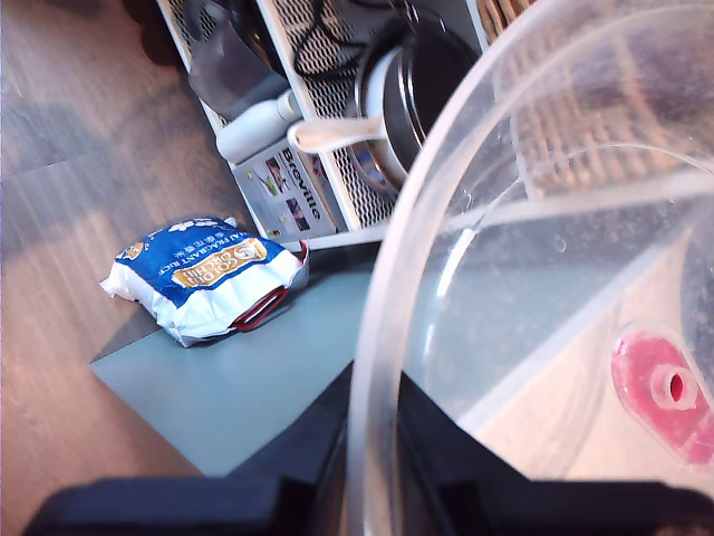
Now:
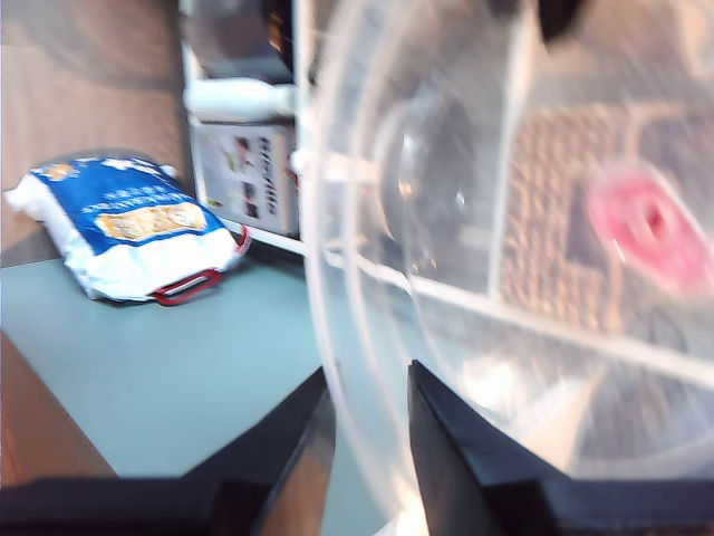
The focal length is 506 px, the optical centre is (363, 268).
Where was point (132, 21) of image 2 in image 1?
[156, 103]
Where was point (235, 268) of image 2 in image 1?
[305, 283]
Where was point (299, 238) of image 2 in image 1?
[347, 228]
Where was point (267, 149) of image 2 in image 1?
[291, 158]
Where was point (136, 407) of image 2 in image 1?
[222, 414]
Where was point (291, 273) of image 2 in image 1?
[357, 270]
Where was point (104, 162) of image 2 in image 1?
[169, 229]
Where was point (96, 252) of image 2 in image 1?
[178, 305]
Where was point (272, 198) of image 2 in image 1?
[313, 202]
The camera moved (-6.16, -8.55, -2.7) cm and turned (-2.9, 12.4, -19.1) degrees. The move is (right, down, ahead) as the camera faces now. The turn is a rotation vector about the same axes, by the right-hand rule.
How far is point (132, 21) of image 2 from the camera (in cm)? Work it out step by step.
Match in image 1: (156, 103)
Lens distortion: small
Without the rotation = (156, 103) rotated by (2.9, -12.4, 19.1) degrees = (92, -32)
Shift in y = -32 - 21 = -53 px
Pixels from centre = -32 - 268 = -300 px
Depth = (focal length * move down - pixels from centre * move ahead) / shift = (506 * (-8.55) - (-300) * (-2.7)) / (-53) = (-4326.3 - 810) / (-53) = -5136.3 / (-53) = 96.9 cm
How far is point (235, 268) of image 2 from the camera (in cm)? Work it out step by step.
Match in image 1: (305, 283)
Lens distortion: small
Without the rotation = (305, 283) rotated by (2.9, -12.4, 19.1) degrees = (194, 218)
Shift in y = 218 - 268 = -50 px
Pixels from centre = 218 - 268 = -50 px
Depth = (focal length * move down - pixels from centre * move ahead) / shift = (506 * (-8.55) - (-50) * (-2.7)) / (-50) = (-4326.3 - 135) / (-50) = -4461.3 / (-50) = 89.2 cm
